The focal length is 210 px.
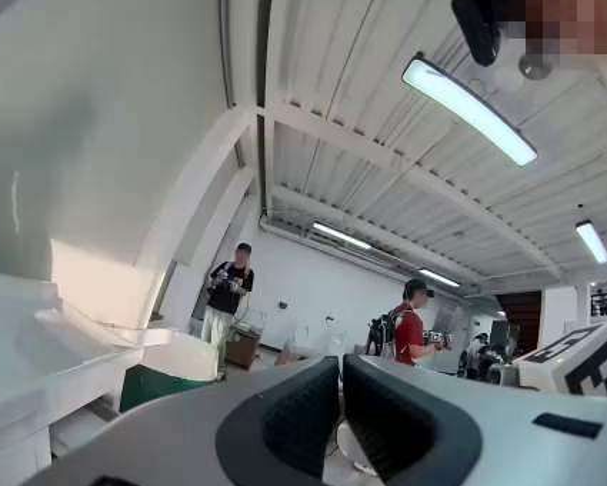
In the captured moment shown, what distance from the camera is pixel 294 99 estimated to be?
178.2 centimetres

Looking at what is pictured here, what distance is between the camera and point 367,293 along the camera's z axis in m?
4.21

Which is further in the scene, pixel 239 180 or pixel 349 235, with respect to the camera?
pixel 349 235

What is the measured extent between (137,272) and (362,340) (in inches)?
156.72

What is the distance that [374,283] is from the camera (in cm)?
426.3

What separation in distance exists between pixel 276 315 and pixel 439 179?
11.627ft

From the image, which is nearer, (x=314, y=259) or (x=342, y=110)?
(x=342, y=110)

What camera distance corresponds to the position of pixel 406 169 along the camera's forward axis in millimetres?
1823

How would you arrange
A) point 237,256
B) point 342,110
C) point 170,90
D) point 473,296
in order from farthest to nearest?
point 473,296 → point 237,256 → point 342,110 → point 170,90

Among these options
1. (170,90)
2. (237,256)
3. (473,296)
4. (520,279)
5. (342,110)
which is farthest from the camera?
(473,296)

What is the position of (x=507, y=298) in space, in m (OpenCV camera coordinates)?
(4.385, 1.160, 3.351)

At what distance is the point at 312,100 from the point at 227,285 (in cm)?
195.2

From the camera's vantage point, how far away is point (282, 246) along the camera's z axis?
4362 mm

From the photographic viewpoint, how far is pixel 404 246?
3.35 m

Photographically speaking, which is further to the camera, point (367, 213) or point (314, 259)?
point (314, 259)

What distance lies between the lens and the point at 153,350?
1.29 meters

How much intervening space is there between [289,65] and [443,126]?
1.32 m

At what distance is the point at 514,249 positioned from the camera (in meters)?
2.29

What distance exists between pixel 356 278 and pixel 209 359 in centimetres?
332.5

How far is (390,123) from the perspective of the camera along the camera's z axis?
1.64 m

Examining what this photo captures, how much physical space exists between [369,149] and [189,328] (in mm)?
2631

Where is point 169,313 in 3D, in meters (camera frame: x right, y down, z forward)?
(-1.428, 0.715, 2.079)

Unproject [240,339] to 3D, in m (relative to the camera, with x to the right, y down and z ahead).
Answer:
(-0.835, 1.224, 2.628)
